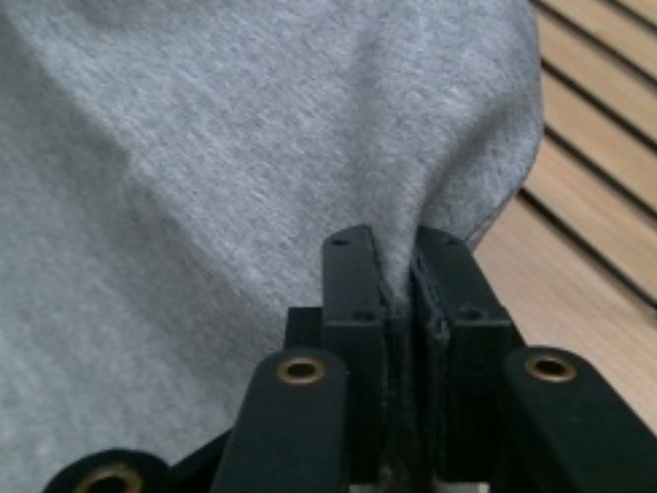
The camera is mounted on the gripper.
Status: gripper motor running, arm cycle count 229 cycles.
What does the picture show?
A black gripper pinches a piece of grey fabric above a light wooden surface with dark parallel grooves.
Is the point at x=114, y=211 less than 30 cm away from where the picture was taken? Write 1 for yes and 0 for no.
1
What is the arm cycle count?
229 cycles
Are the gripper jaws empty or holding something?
The jaws are holding something, pinched between them.
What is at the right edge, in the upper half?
Light wood with dark grooves
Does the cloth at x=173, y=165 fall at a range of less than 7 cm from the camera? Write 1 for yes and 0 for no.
0
